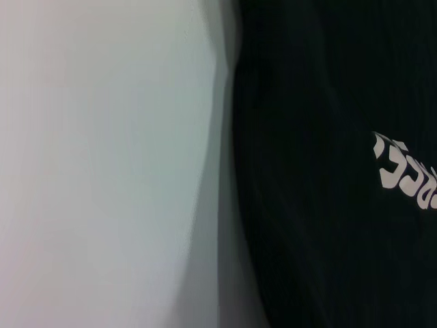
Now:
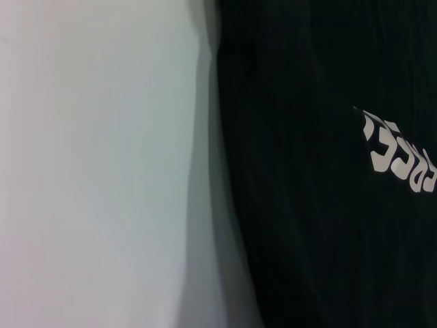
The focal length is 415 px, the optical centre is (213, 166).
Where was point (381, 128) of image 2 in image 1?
[391, 146]
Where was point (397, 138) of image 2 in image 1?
[406, 156]
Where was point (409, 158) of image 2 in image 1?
[418, 176]
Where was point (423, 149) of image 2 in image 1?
[431, 167]
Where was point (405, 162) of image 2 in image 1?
[414, 180]
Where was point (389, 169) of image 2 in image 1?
[397, 185]
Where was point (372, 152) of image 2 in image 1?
[381, 169]
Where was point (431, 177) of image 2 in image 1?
out of view
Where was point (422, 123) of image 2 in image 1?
[431, 141]
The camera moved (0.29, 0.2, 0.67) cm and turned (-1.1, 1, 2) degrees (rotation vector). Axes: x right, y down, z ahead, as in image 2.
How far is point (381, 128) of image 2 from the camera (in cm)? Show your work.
Same point in image 1: (391, 146)
Lens distortion: small
With the camera's turn undone = (391, 146) rotated by (1.1, -1, -2) degrees = (382, 132)
Disparity in y = 132 − 128 = 4 px, too small to triangulate
Depth by eye ≈ 31.7 cm
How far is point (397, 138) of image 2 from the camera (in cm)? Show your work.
Same point in image 1: (406, 156)
Lens distortion: small
With the camera's turn undone = (406, 156) rotated by (1.1, -1, -2) degrees = (397, 142)
Disparity in y = 142 − 138 = 4 px, too small to triangulate
Depth by eye ≈ 34.3 cm
